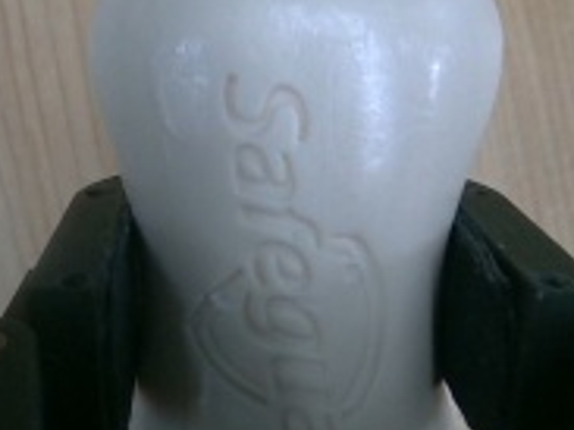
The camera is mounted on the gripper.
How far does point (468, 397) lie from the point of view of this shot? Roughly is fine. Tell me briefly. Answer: From where the picture was taken, point (468, 397) is about 85 millimeters away.
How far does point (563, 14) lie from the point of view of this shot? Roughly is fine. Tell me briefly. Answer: From where the picture was taken, point (563, 14) is about 175 millimeters away.
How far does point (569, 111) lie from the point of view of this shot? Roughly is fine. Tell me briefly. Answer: From where the picture was taken, point (569, 111) is about 179 millimeters away.
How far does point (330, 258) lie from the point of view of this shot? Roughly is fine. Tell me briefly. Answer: From where the picture was taken, point (330, 258) is about 78 millimeters away.
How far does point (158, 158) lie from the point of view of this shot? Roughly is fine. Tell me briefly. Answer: From where the picture was taken, point (158, 158) is about 78 millimeters away.
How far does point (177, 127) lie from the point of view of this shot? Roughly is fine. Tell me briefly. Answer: From where the picture was taken, point (177, 127) is about 75 millimeters away.
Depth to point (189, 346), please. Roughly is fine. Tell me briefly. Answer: Point (189, 346) lies at roughly 83 millimeters from the camera.
